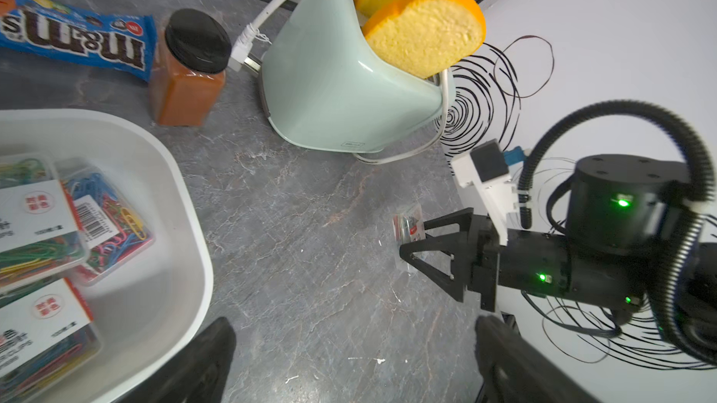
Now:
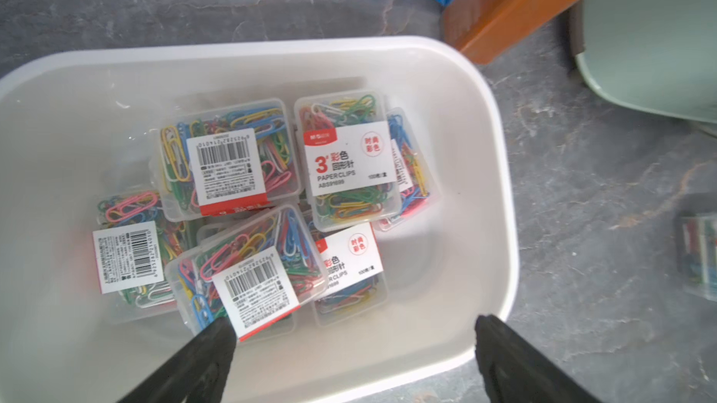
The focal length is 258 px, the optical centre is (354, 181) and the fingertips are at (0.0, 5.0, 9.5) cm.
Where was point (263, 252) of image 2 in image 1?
out of view
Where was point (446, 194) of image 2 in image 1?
[168, 232]
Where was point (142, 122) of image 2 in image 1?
out of view
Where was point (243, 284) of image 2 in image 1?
out of view
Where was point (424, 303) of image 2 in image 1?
[153, 336]
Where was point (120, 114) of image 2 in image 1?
out of view
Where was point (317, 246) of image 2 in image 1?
out of view
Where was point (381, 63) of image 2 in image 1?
[38, 130]
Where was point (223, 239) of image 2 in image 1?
out of view
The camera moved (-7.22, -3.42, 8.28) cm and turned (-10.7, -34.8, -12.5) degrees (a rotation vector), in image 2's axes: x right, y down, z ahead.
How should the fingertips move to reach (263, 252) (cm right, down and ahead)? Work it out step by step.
In image 1: out of view, so can't triangulate
Depth: about 13.1 cm
Right of the camera: about -4.6 cm
Down from the camera: about 3.3 cm
From the fingertips = (right, down, depth) - fingertips = (-4.6, 3.3, 13.1) - (0.0, 5.0, 9.5) = (-4.6, -1.7, 3.6) cm
Between the fingers? no
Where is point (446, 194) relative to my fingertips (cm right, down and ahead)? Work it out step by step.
In image 1: (168, 232)
Lens distortion: small
With the camera's turn undone = (168, 232) rotated by (10.7, 34.8, 12.5) degrees = (349, 159)
Disparity in x = 349 - 446 = -97 px
Pixels from centre = 349 - 354 = -5 px
Depth = (focal length * move right - pixels from centre * move ahead) / disparity = (258 * (-7.22) - (-5) * 8.28) / (-97) = (-1862.76 - (-41.4)) / (-97) = -1821.36 / (-97) = 18.8 cm
Right of the camera = (x - centre x) * depth / focal length = (446 - 354) * 18.8 / 258 = 6.7 cm
Down from the camera = (y - centre y) * depth / focal length = (194 - 181) * 18.8 / 258 = 0.9 cm
From the fingertips = (right, down, depth) - fingertips = (6.7, 0.9, 18.8) - (0.0, 5.0, 9.5) = (6.7, -4.1, 9.3) cm
Between the fingers? no
